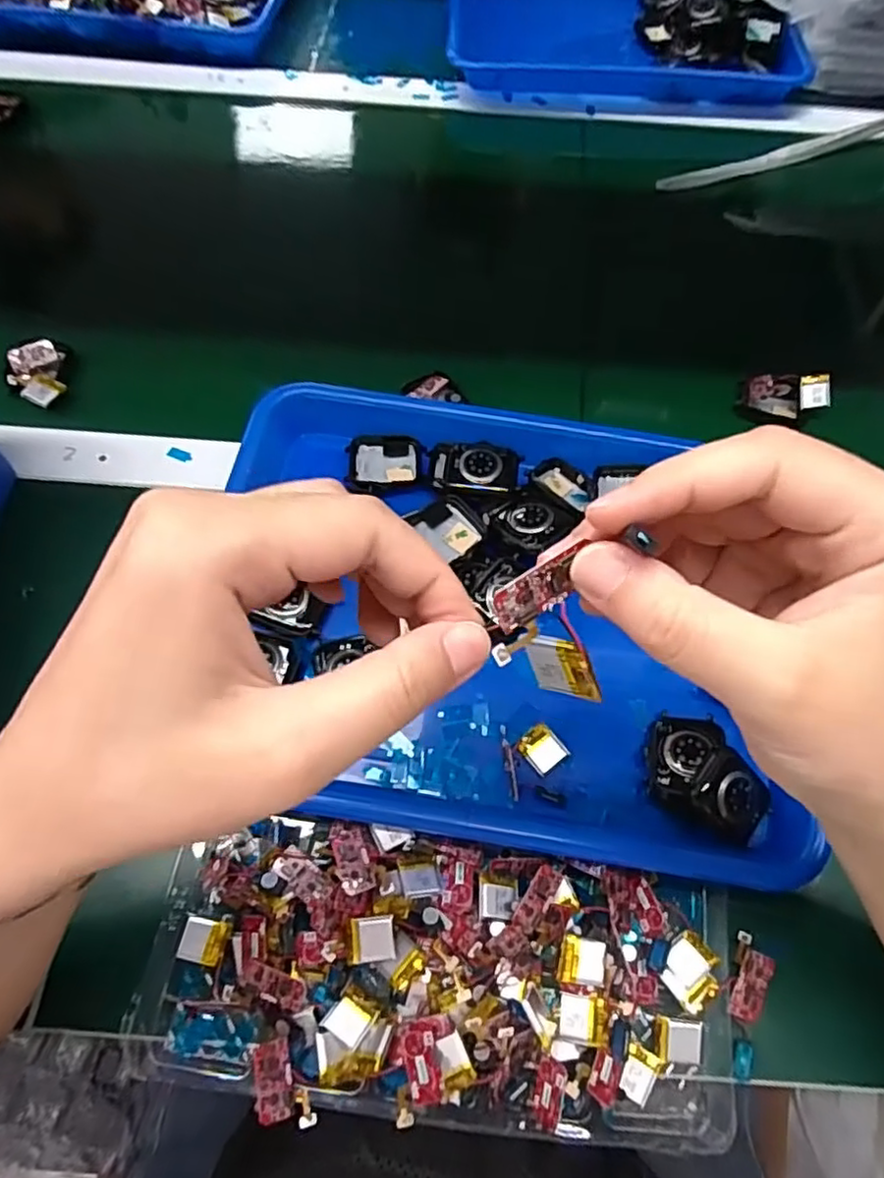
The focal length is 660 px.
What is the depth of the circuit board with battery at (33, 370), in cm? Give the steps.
Endpoints: (41, 338), (41, 410)
Actual size: about 4.7 cm
Size in pixels = 410 - 338 = 72 px
Depth = focal length * actual size / size in pixels = 660 * 4.7 / 72 = 43.1 cm
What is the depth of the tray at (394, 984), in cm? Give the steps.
Endpoints: (143, 984), (736, 1030)
Actual size: about 26.7 cm
Size in pixels = sqrt((736 - 143)^2 + (1030 - 984)^2) = 595 px
Depth = focal length * actual size / size in pixels = 660 * 26.7 / 595 = 29.6 cm
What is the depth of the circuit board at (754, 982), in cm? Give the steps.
Endpoints: (761, 951), (739, 1024)
Actual size: about 3.5 cm
Size in pixels = sqrt((761 - 739)^2 + (1024 - 951)^2) = 76 px
Depth = focal length * actual size / size in pixels = 660 * 3.5 / 76 = 30.4 cm
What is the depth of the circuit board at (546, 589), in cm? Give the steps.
Endpoints: (491, 611), (590, 542)
Actual size: about 2.9 cm
Size in pixels = sqrt((590 - 491)^2 + (611 - 542)^2) = 121 px
Depth = focal length * actual size / size in pixels = 660 * 2.9 / 121 = 15.8 cm
